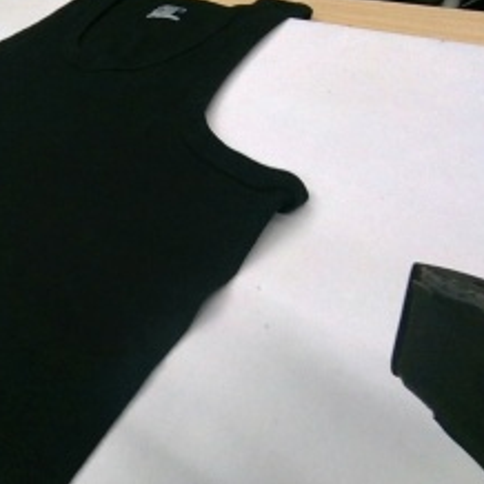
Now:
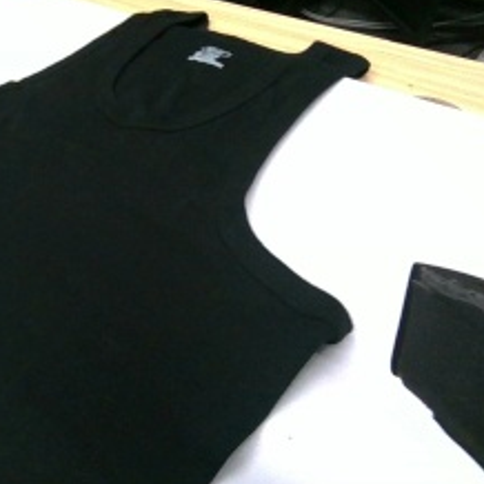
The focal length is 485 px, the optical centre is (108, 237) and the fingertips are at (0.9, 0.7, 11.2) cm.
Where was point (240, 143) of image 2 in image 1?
[199, 72]
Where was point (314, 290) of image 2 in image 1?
[271, 171]
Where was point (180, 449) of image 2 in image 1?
[158, 305]
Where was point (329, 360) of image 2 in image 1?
[289, 224]
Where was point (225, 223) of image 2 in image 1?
[188, 131]
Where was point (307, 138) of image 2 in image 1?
[259, 64]
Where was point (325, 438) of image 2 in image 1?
[290, 283]
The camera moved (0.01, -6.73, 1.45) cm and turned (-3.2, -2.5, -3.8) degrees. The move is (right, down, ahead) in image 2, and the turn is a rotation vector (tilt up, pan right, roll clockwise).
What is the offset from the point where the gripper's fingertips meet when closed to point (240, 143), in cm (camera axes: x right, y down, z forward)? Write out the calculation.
Same point in image 1: (199, 72)
Lens distortion: small
Without the rotation = (199, 72) rotated by (3.2, 2.5, 3.8) degrees = (235, 47)
Parallax in y = 47 - 143 = -96 px
Pixels from centre = 47 - 237 = -190 px
Depth = (focal length * move down - pixels from centre * move ahead) / parallax = (485 * (-6.73) - (-190) * 1.45) / (-96) = (-3264.05 - (-275.5)) / (-96) = -2988.55 / (-96) = 31.1 cm
Right of the camera = (x - centre x) * depth / focal length = (240 - 108) * 31.1 / 485 = 8.5 cm
Down from the camera = (y - centre y) * depth / focal length = (143 - 237) * 31.1 / 485 = -6.0 cm
From the fingertips = (right, down, depth) - fingertips = (8.5, -6.0, 31.1) - (0.9, 0.7, 11.2) = (7.6, -6.7, 19.9) cm
If I closed now, would that point be between the fingertips? no
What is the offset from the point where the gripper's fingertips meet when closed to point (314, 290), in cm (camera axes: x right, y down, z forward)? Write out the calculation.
Same point in image 1: (271, 171)
Lens distortion: small
Without the rotation = (271, 171) rotated by (3.2, 2.5, 3.8) degrees = (302, 154)
Parallax in y = 154 - 290 = -136 px
Pixels from centre = 154 - 237 = -83 px
Depth = (focal length * move down - pixels from centre * move ahead) / parallax = (485 * (-6.73) - (-83) * 1.45) / (-136) = (-3264.05 - (-120.35)) / (-136) = -3143.7 / (-136) = 23.1 cm
Right of the camera = (x - centre x) * depth / focal length = (314 - 108) * 23.1 / 485 = 9.8 cm
Down from the camera = (y - centre y) * depth / focal length = (290 - 237) * 23.1 / 485 = 2.5 cm
From the fingertips = (right, down, depth) - fingertips = (9.8, 2.5, 23.1) - (0.9, 0.7, 11.2) = (8.9, 1.8, 11.9) cm
If I closed now, would that point be between the fingertips? no
